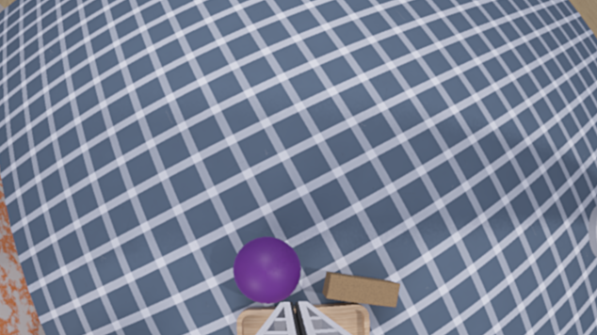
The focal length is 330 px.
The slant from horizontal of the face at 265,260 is 20°.
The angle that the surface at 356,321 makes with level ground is 0°.
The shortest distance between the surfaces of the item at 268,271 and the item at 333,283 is 1.1 inches.
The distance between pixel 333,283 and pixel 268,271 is 2.7 inches.
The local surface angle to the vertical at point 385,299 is 90°.
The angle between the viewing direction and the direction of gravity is 14°.
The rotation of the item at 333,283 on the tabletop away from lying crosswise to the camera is 10°.
